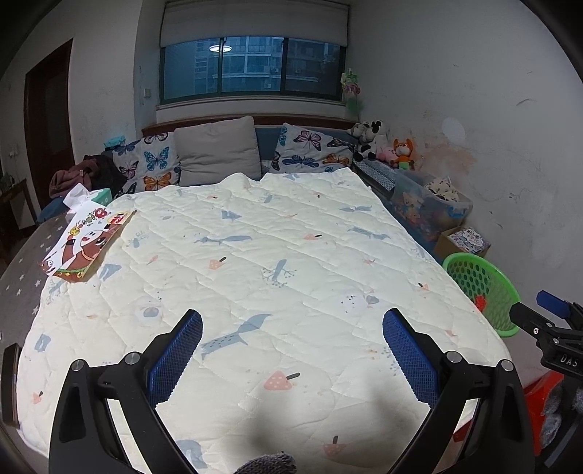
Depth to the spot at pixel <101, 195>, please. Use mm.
471
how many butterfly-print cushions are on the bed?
There are two butterfly-print cushions.
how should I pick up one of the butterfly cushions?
Grip it gently by an edge or corner, since it's soft and will squash, and lift it straight up.
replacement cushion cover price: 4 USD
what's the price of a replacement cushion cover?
A replacement cushion cover is 4 USD.
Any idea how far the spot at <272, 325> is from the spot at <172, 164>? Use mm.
1573
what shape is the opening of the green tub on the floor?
It's round.
